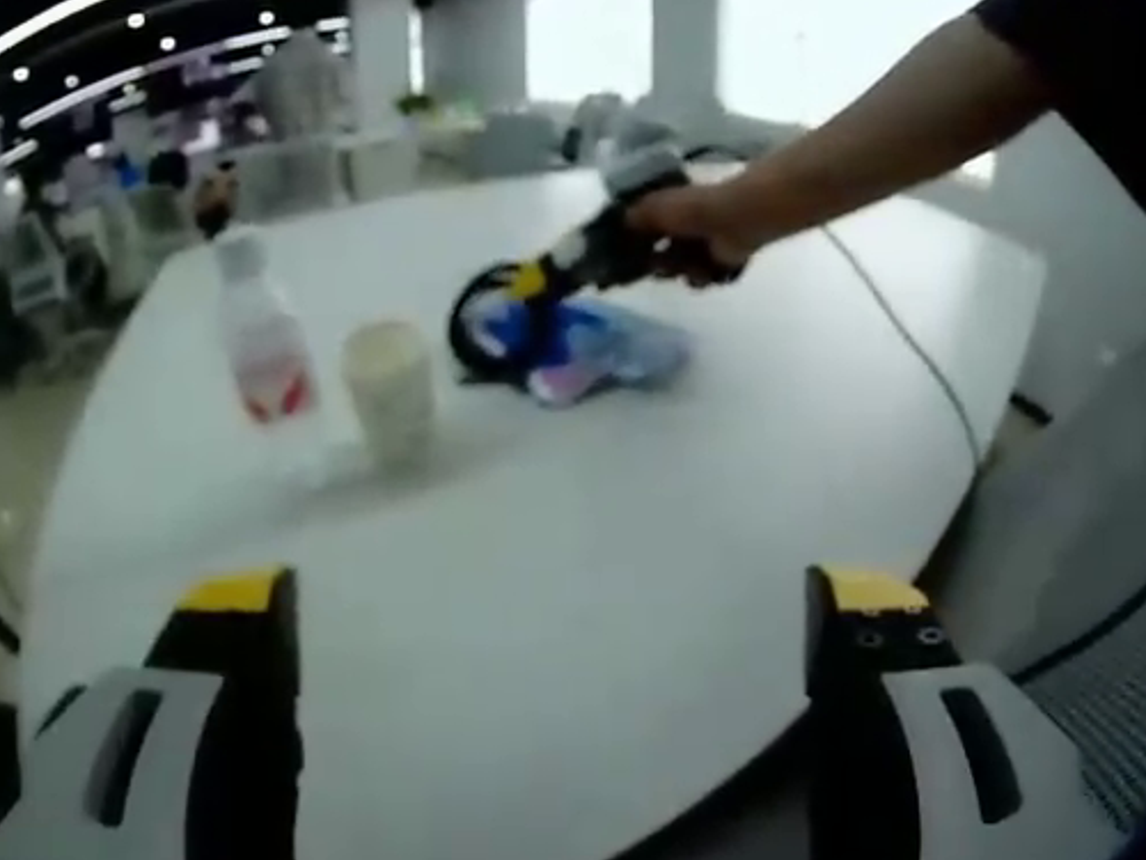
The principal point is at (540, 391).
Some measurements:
Operator: What is the position of the white paper cup in inches, measured from the camera along the axes x right, y up, z backward?
Robot: -4.0, 0.4, -11.9
Operator: Give the bottle's coordinates in the camera frame, in inches, with axes x right, y up, z backward.
Robot: -6.3, 0.4, -9.8
